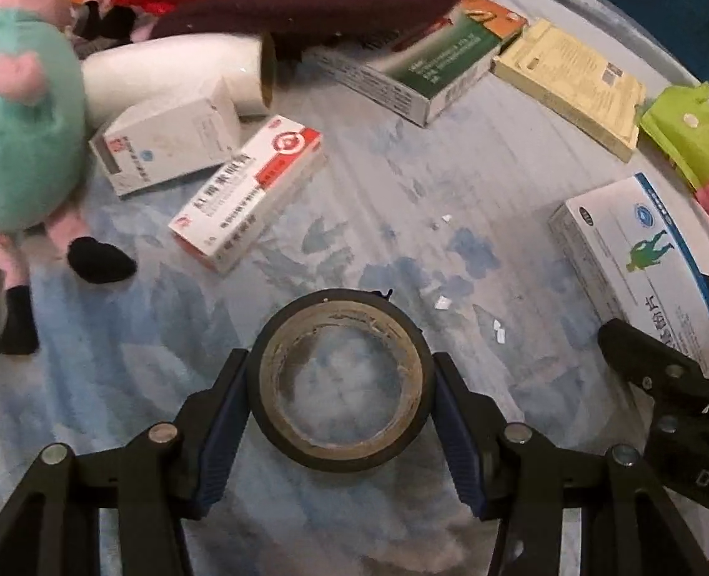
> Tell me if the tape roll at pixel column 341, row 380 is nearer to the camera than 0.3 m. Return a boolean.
True
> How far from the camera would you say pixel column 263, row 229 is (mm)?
~150 mm
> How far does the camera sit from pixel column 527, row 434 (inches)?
~3.0 in
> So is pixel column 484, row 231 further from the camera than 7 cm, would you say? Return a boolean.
True
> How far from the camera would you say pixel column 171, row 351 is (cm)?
~13.0 cm
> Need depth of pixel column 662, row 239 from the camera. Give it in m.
~0.141 m
